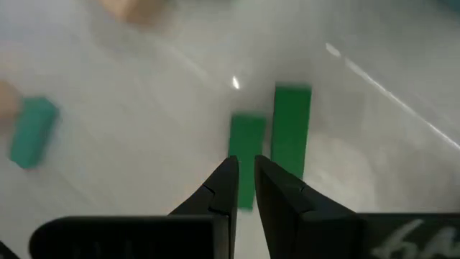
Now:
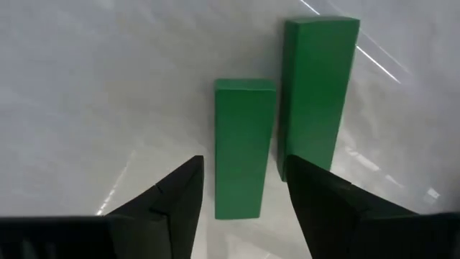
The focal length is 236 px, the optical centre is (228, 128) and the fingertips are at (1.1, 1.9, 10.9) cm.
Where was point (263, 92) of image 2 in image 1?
[259, 121]
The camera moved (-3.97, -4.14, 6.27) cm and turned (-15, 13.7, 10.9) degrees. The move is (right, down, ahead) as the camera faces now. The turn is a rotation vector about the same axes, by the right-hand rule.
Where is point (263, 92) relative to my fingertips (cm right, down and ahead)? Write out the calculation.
Same point in image 1: (259, 121)
Lens distortion: small
Without the rotation = (259, 121) rotated by (15, -13.7, -10.9) degrees = (194, 57)
Shift in x = 194 - 263 = -69 px
Pixels from centre = 194 - 228 = -34 px
Depth = (focal length * move right - pixels from centre * move ahead) / shift = (236 * (-3.97) - (-34) * 6.27) / (-69) = (-936.92 - (-213.18)) / (-69) = -723.74 / (-69) = 10.5 cm
Right of the camera = (x - centre x) * depth / focal length = (263 - 228) * 10.5 / 236 = 1.6 cm
Down from the camera = (y - centre y) * depth / focal length = (92 - 128) * 10.5 / 236 = -1.6 cm
Offset = (right, down, depth) - fingertips = (1.6, -1.6, 10.5) - (1.1, 1.9, 10.9) = (0.5, -3.5, -0.4) cm
Is that point where the fingertips would close? no
